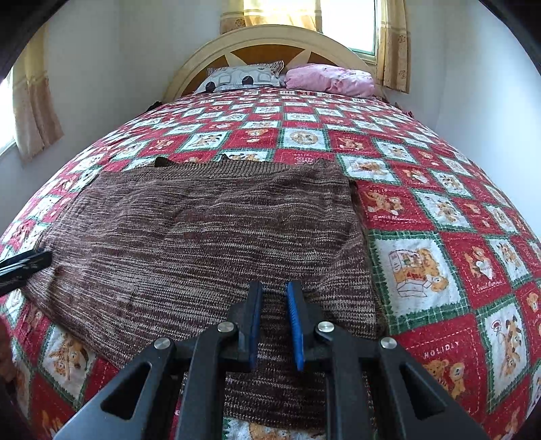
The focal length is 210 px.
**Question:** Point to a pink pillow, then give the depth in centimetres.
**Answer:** (x=331, y=80), 94.7 cm

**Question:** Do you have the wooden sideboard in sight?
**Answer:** no

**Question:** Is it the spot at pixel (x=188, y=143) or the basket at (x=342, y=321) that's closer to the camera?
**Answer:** no basket in view

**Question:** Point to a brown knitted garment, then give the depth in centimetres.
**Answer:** (x=203, y=230), 15.8 cm

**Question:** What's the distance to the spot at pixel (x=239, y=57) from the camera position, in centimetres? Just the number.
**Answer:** 116.6

